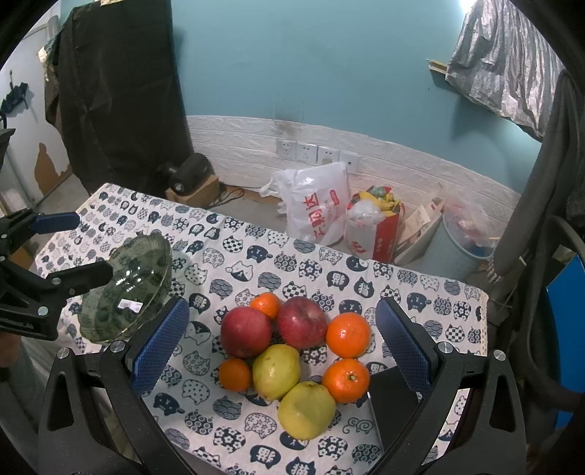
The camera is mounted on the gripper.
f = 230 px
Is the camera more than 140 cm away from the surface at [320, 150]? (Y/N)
N
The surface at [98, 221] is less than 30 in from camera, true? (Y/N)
Y
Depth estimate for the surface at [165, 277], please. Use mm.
about 292 mm
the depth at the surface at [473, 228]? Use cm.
about 50.4 cm
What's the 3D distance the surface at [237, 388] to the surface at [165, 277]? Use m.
about 0.186 m
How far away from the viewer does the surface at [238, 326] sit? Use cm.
about 26.8 cm
